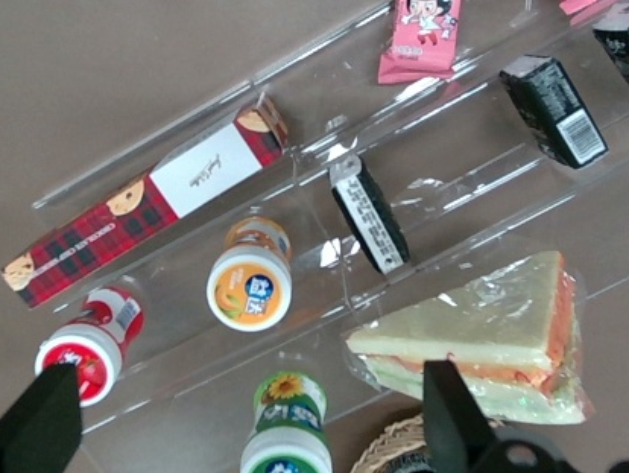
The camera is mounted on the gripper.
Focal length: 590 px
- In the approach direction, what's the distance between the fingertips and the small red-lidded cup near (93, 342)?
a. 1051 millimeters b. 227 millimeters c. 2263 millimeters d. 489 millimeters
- b
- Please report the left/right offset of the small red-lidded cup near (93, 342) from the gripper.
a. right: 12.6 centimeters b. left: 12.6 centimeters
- b
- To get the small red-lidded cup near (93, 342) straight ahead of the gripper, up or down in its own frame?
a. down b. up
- a
